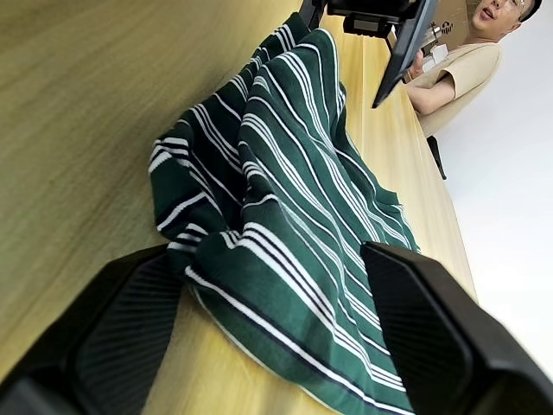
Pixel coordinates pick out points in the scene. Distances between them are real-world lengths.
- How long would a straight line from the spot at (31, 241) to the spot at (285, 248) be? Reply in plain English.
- My estimate is 0.081 m.
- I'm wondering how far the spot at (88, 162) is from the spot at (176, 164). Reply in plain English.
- About 0.030 m, straight-line.
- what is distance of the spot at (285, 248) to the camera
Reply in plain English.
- 0.098 m or so.
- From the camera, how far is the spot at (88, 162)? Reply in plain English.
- About 0.094 m.
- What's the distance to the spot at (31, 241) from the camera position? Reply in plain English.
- 0.080 m or so.
